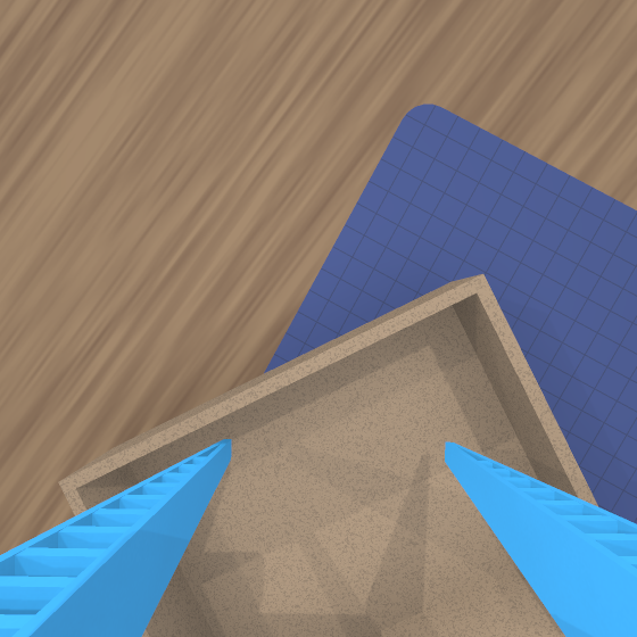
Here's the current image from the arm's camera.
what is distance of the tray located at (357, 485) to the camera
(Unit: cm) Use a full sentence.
The image puts the tray located at (357, 485) at a depth of 16.8 centimeters.

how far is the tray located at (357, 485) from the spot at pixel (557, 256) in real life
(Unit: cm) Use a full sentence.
The actual distance between the spot at pixel (557, 256) and the tray located at (357, 485) is close to 14.0 centimeters.

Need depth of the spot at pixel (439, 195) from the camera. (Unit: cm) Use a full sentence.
The camera is separated from the spot at pixel (439, 195) by 16.8 centimeters.

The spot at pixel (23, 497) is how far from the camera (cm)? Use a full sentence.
The image puts the spot at pixel (23, 497) at a depth of 17.8 centimeters.

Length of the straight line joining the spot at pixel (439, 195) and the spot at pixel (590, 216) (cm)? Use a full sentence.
The direct distance between the spot at pixel (439, 195) and the spot at pixel (590, 216) works out to 6.9 centimeters.

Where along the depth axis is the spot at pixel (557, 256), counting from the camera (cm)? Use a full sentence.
The spot at pixel (557, 256) appears at a camera distance of 16.6 centimeters.

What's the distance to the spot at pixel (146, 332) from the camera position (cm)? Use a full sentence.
From the viewpoint of this photo, the spot at pixel (146, 332) is 17.5 centimeters away.

